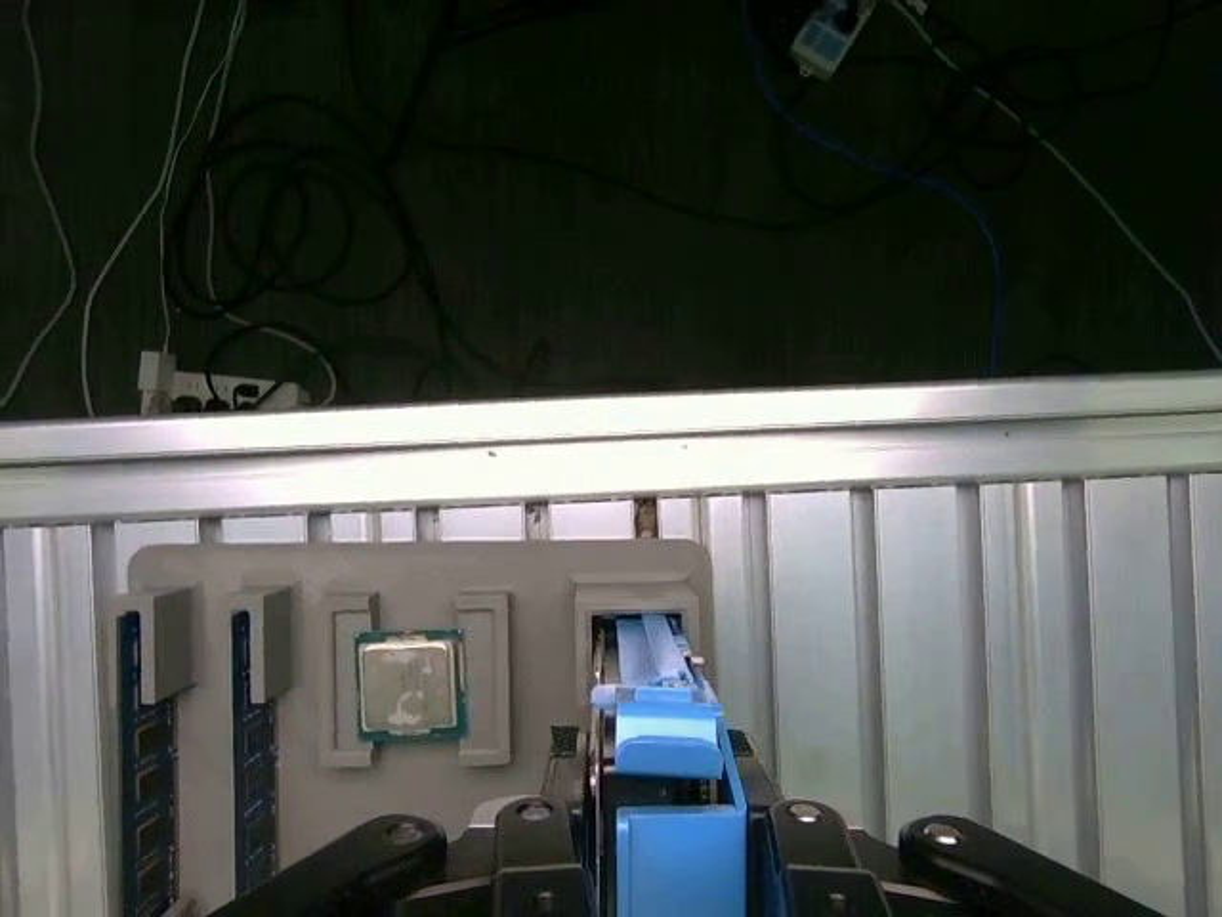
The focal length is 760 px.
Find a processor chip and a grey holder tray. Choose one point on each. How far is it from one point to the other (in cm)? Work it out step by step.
Processor chip: pixel (411, 684), depth ≈ 25.6 cm
Grey holder tray: pixel (212, 575), depth ≈ 26.7 cm
Offset across the image ≈ 8.2 cm
Depth offset = 26.7 - 25.6 = 1.1 cm
Total distance = √(offset across the image² + depth offset²) = √(8.2² + 1.1²) = 8.3 cm
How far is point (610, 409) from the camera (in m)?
0.277
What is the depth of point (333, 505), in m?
0.276
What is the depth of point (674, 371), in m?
1.107
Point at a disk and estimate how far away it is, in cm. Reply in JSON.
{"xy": [669, 734], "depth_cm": 12.5}
